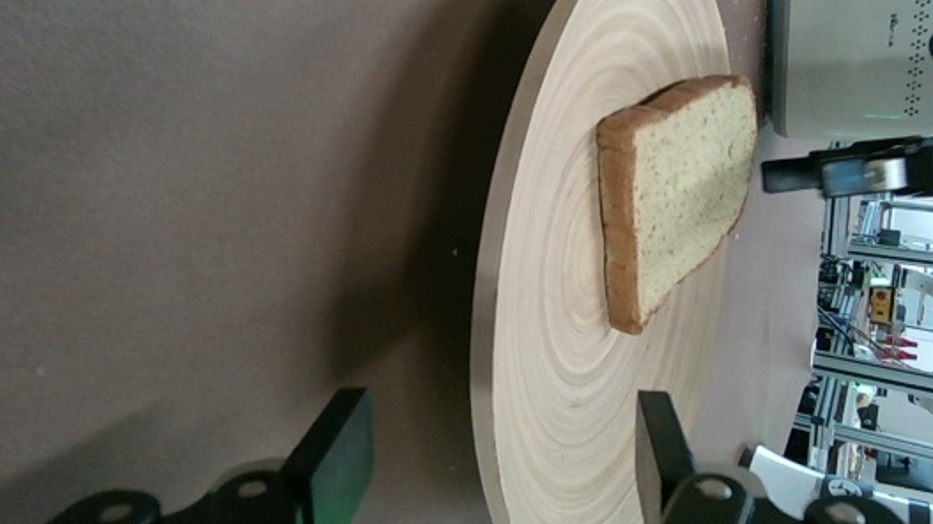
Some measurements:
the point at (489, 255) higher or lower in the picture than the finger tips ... higher
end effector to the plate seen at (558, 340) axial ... 12.7 cm
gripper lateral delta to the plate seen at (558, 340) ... 1.6 cm to the right
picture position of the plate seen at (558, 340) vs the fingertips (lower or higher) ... higher
